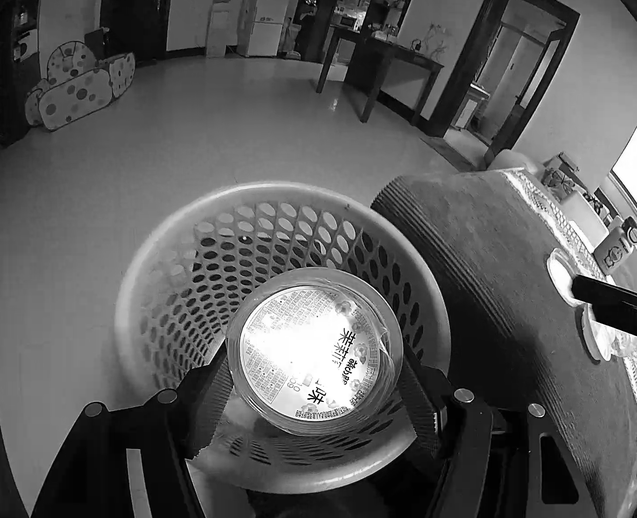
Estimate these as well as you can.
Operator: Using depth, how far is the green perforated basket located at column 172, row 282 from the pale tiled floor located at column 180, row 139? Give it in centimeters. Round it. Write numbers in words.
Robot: One hundred fifty-nine centimetres
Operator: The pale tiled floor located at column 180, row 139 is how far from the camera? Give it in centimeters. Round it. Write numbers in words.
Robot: One hundred forty-two centimetres
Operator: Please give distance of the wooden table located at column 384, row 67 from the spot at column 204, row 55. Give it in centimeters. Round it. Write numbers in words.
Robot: Three hundred three centimetres
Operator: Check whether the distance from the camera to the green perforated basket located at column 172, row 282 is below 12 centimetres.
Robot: Nope
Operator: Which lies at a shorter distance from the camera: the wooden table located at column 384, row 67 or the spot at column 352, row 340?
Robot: The spot at column 352, row 340
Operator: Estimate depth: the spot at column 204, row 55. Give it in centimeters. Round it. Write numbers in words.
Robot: Three hundred three centimetres
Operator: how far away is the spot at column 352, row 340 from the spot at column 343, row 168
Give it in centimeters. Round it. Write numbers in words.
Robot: One hundred fifty-nine centimetres
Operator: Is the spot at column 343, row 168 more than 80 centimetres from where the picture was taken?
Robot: Yep
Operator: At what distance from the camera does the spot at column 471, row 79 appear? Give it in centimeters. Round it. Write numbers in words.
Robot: One hundred ninety-six centimetres
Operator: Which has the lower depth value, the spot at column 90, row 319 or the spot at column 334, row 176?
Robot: The spot at column 90, row 319
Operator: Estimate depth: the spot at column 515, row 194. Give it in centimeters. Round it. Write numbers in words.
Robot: Thirty-nine centimetres
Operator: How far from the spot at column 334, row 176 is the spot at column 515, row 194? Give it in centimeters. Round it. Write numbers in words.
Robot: One hundred nineteen centimetres
